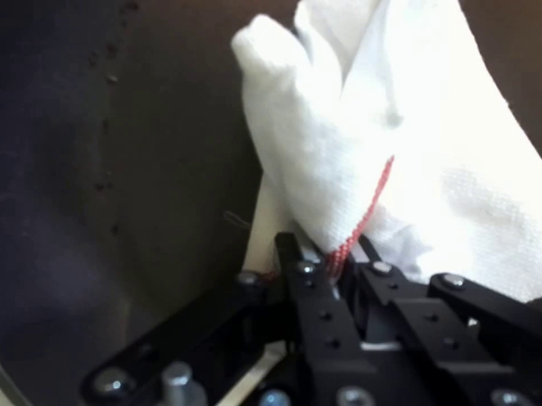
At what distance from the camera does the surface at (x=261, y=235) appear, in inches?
6.7 inches
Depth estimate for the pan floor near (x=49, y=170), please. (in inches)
6.0 inches
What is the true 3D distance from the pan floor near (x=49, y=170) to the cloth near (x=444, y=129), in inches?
5.8 inches
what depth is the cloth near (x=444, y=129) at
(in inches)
6.0 inches
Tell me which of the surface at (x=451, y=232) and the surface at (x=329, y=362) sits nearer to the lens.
the surface at (x=329, y=362)
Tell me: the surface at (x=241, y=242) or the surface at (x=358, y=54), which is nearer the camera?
the surface at (x=358, y=54)
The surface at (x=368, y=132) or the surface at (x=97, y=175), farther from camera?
the surface at (x=97, y=175)
